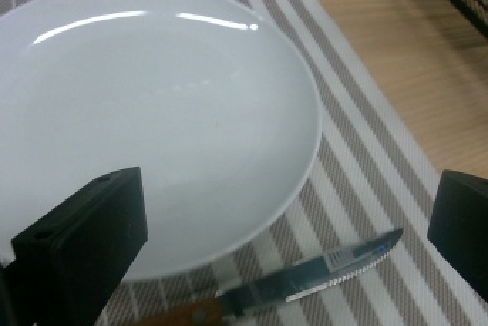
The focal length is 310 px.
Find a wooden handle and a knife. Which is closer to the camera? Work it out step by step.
Wooden handle: pixel (192, 318), depth ≈ 12.9 cm
Knife: pixel (316, 274), depth ≈ 15.1 cm
Depths: 12.9 < 15.1
Answer: wooden handle
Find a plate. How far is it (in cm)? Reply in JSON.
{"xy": [108, 86], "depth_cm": 18.9}
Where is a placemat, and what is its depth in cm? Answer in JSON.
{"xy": [410, 302], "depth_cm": 15.5}
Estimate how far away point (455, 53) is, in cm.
25.6
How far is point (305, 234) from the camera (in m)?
0.16
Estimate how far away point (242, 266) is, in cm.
15.2
